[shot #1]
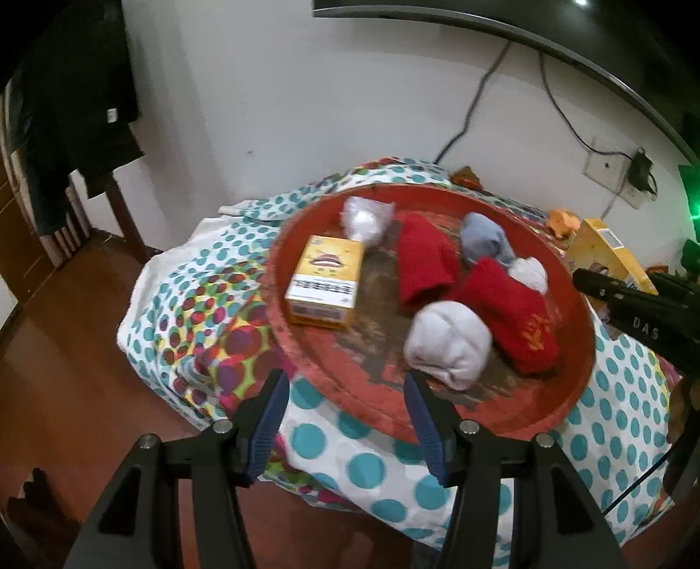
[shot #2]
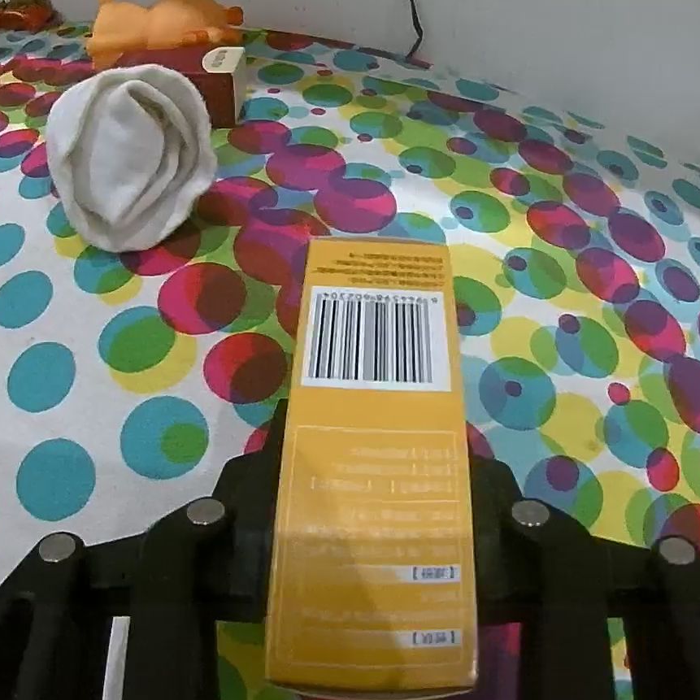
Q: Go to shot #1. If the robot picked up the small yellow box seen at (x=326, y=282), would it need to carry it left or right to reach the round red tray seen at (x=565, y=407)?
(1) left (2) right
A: (2) right
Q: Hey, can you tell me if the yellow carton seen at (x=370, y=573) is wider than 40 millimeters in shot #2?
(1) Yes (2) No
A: (2) No
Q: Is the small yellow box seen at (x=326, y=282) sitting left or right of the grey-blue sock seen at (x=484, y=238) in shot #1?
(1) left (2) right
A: (1) left
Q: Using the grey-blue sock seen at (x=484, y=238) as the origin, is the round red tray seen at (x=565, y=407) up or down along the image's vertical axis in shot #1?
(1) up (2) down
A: (2) down
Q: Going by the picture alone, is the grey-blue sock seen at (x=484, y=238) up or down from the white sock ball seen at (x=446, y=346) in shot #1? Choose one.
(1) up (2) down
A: (1) up
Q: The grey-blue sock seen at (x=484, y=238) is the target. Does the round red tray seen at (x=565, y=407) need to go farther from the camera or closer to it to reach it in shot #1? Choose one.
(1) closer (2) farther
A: (2) farther
